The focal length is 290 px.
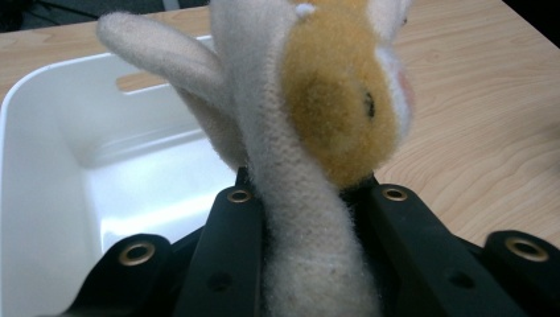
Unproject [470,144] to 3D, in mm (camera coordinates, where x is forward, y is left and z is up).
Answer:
(351, -238, 16)

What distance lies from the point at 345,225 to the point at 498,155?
14.75 inches

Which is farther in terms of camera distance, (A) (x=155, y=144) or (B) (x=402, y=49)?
(B) (x=402, y=49)

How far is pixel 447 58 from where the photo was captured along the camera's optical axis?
438 mm

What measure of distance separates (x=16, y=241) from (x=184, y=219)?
110 mm

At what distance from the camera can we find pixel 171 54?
95 millimetres

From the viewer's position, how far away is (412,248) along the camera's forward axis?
5.8 centimetres

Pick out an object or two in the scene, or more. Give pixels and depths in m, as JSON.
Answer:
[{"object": "plush toy", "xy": [311, 151], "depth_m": 0.076}, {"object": "white tub", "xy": [46, 185], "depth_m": 0.197}]

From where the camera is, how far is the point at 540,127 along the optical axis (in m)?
0.39

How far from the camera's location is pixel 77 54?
1.053ft

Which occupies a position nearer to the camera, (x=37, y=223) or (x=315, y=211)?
(x=315, y=211)

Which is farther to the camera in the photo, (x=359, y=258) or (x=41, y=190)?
(x=41, y=190)

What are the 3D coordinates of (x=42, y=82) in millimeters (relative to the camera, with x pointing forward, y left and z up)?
(203, 169, 54)

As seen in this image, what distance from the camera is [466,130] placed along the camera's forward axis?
14.30 inches

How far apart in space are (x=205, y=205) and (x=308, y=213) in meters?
0.20

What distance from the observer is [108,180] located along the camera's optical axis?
0.25 m

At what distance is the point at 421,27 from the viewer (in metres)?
0.47

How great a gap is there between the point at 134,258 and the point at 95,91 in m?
0.22
